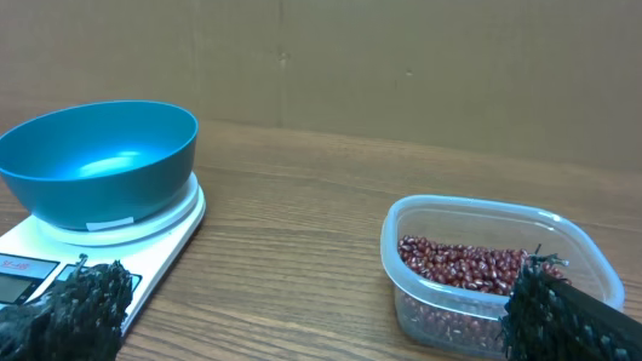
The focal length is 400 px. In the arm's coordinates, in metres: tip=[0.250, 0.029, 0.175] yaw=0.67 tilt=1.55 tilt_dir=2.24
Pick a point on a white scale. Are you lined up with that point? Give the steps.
White scale: at (29, 259)
Where the gripper would land, going straight down: below the picture
Gap right in the picture ≈ -0.234 m
Gap up in the picture ≈ 0.174 m
Picture right, in the arm's axes = (cos(yaw), sin(yaw)) = (cos(0.67), sin(0.67)) = (0.784, 0.621)
Picture up, in the arm's axes = (-sin(yaw), cos(yaw)) = (-0.621, 0.784)
Move = gap right * picture right + gap up * picture up = -0.234 * (0.784, 0.621) + 0.174 * (-0.621, 0.784) = (-0.292, -0.009) m
Target = tip + move = (0.250, 0.029) + (-0.292, -0.009) = (-0.042, 0.020) m
Distance to move = sqrt((-0.292)^2 + (-0.009)^2) = 0.292 m
Lined up (within 0.02 m)? 0.292 >= 0.02, so no
